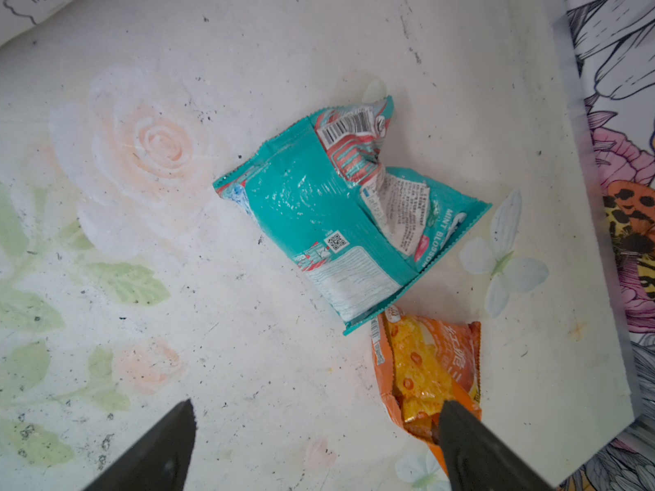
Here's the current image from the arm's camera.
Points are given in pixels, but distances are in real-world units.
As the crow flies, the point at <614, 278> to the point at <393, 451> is 33.3 cm.
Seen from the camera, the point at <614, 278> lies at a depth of 34.8 cm.
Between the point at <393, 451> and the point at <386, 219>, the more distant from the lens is the point at <393, 451>.
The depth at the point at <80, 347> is 18.7 cm.
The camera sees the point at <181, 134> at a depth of 18.6 cm.
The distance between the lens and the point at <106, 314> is 18.9 cm.
